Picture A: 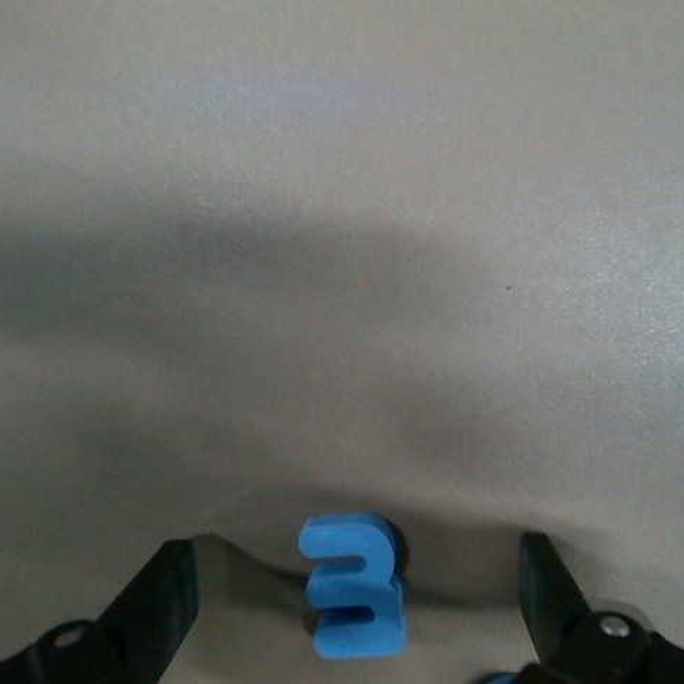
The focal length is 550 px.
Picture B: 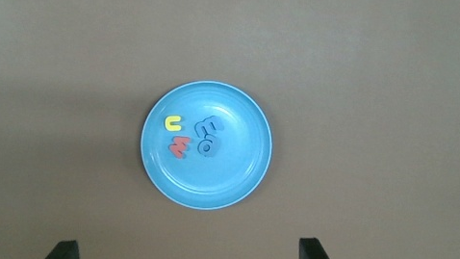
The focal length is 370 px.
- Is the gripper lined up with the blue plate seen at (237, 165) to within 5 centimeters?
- no
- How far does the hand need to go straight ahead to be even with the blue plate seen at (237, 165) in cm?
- approx. 40.9 centimeters
